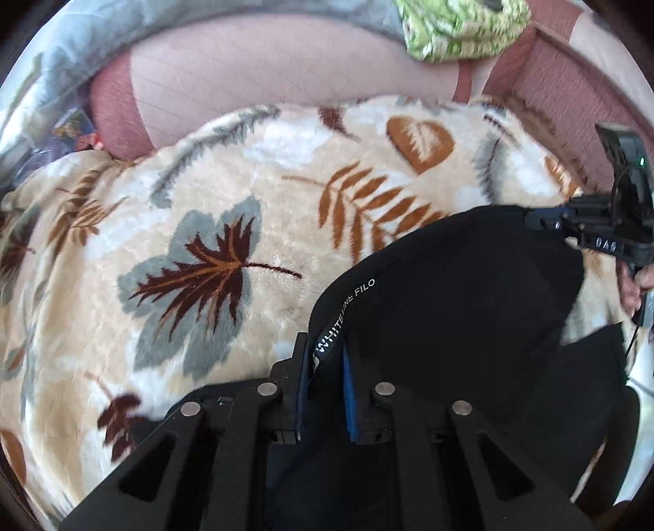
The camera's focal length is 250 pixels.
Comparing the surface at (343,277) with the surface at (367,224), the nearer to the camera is the surface at (343,277).
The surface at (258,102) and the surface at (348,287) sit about 13.1in from each other.
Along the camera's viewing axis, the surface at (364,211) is 8.8in out.
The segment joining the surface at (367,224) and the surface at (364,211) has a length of 0.6in.
